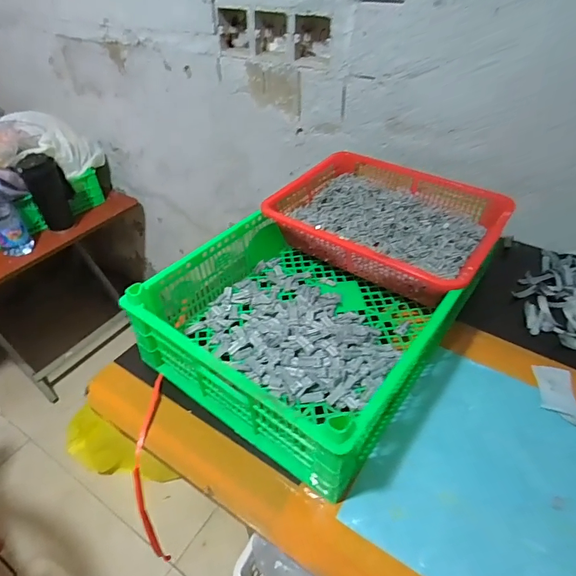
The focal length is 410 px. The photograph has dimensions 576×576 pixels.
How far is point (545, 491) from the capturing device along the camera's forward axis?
37.5cm

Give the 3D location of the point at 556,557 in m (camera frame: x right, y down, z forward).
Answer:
(0.226, 0.228, 0.338)

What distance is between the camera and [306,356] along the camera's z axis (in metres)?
0.467

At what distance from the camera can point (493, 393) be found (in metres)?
0.457

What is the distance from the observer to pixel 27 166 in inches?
38.50

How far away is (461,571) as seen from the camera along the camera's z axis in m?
0.330

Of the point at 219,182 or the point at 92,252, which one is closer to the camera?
the point at 219,182

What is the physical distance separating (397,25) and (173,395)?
62.3 centimetres

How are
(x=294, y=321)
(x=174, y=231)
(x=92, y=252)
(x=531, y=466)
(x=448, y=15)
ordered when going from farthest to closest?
(x=92, y=252), (x=174, y=231), (x=448, y=15), (x=294, y=321), (x=531, y=466)

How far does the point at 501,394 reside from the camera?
0.457 m

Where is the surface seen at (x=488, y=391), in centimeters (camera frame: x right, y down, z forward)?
(22.9, 11.8, 45.8)

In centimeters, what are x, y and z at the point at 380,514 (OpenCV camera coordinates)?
(8.3, 20.5, 36.4)

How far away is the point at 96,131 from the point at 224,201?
479 millimetres

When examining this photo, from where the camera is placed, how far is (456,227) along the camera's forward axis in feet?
1.953

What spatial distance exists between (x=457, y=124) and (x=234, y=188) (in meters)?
0.565

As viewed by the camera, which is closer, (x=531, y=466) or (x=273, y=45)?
(x=531, y=466)

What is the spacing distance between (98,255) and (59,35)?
0.690 metres

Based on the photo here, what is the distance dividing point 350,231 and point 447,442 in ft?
1.088

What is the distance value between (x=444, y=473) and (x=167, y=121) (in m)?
0.987

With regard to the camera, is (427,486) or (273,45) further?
(273,45)

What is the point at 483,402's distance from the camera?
0.446 metres

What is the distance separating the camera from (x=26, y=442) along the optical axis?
1.246m

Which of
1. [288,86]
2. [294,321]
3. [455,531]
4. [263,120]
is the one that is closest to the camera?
[455,531]
